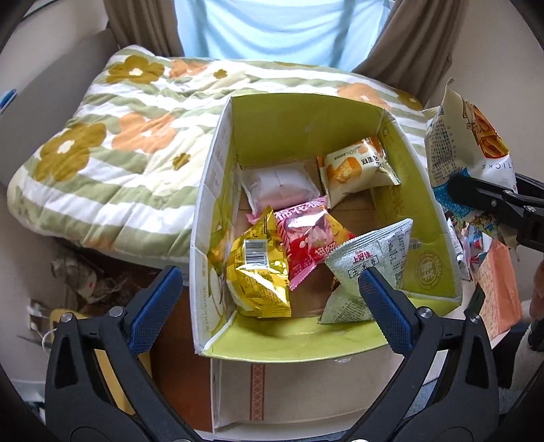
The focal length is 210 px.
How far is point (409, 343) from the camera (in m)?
0.054
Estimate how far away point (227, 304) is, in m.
0.227
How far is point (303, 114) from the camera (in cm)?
31.0
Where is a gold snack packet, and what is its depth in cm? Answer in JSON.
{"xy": [257, 270], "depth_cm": 20.6}
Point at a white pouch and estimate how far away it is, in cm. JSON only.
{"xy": [282, 186], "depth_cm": 30.4}
